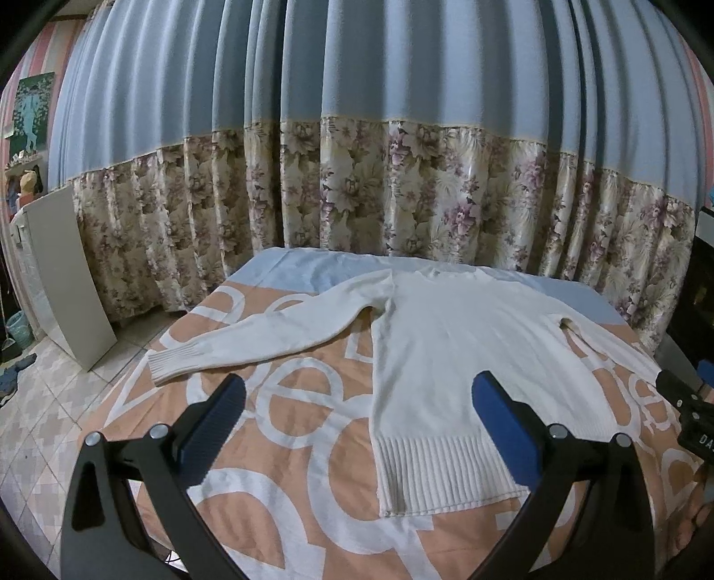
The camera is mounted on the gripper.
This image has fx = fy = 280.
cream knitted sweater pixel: (451, 357)
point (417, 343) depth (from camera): 41.9 cm
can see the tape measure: no
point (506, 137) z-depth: 69.3 cm
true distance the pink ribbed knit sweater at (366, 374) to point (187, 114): not in the image
